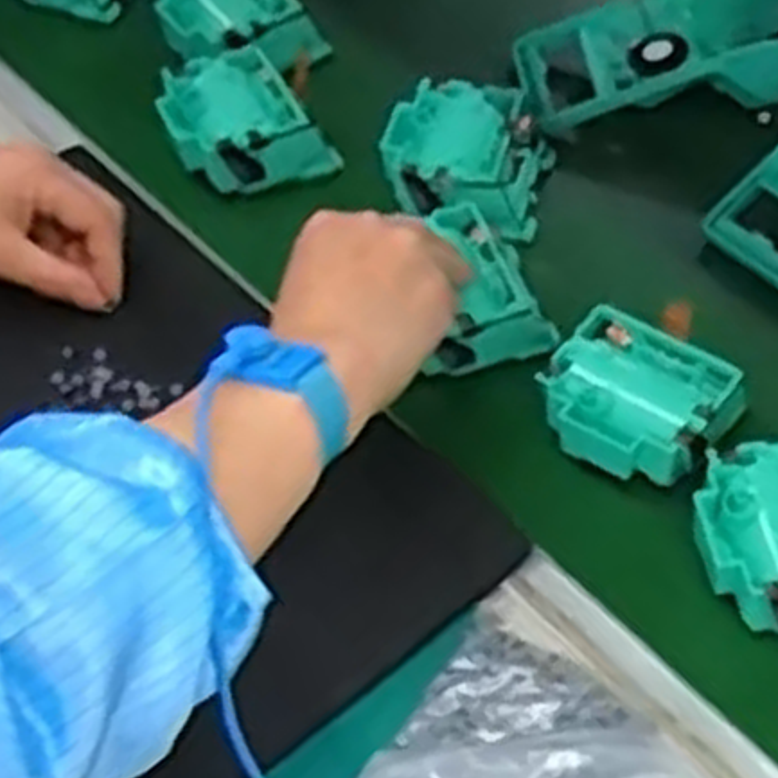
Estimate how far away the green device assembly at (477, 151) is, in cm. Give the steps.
Endpoints: (385, 125), (549, 172)
Real size ≈ 8.8 cm
Size in pixels = √((549 − 385)² + (172 − 125)²) = 171 px
Focal length ≈ 1400 px
Depth = focal length × real size ÷ size in pixels = 1400 × 8.8 ÷ 171 = 72.0 cm
